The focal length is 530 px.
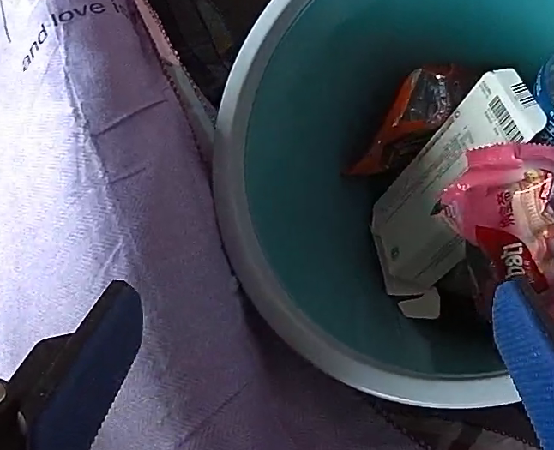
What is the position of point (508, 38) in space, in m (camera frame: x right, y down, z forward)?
(0.137, -0.109, 0.277)

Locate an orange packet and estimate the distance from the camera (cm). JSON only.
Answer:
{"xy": [413, 116], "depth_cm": 30.7}

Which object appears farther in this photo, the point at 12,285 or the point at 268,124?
the point at 268,124

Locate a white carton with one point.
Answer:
[435, 189]

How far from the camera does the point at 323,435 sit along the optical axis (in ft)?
0.661

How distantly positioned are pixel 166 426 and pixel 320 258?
0.138m

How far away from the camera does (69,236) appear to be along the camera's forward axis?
221 millimetres

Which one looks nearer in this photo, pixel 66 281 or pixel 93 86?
pixel 66 281

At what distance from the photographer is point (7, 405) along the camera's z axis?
7.4 cm

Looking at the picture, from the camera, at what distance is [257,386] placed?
0.197 metres

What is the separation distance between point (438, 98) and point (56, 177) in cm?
22.2

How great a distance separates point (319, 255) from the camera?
0.942 ft

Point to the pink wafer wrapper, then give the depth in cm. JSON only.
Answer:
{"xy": [529, 227], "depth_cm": 24.7}

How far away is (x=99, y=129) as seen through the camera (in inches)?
9.10

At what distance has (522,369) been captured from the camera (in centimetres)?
9.6

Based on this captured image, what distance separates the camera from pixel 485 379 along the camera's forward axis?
171 millimetres

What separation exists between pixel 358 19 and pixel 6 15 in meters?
0.249

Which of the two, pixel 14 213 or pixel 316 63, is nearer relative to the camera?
pixel 14 213

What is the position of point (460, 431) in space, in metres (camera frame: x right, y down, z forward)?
(0.089, 0.106, 0.238)

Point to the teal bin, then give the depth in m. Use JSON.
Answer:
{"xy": [280, 129], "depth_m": 0.281}

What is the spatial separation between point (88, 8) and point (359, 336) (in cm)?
23.2
